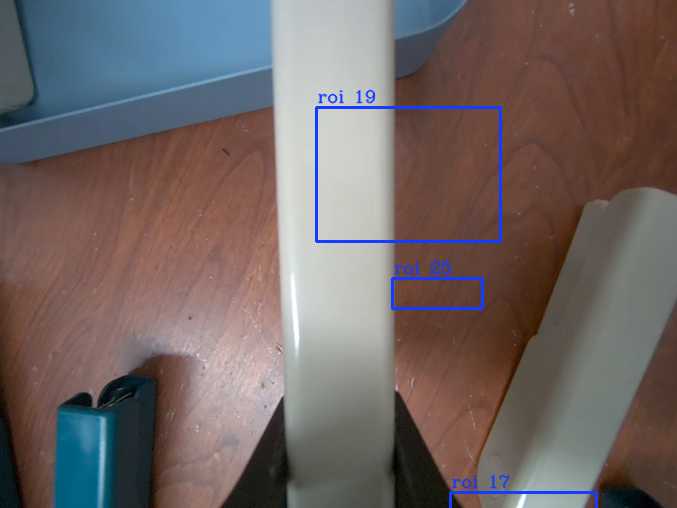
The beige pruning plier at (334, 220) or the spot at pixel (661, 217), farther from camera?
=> the spot at pixel (661, 217)
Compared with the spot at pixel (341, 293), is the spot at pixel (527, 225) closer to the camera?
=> no
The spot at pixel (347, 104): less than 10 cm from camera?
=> yes
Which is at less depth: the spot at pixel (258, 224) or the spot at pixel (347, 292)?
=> the spot at pixel (347, 292)
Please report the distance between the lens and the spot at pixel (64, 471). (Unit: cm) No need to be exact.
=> 13 cm
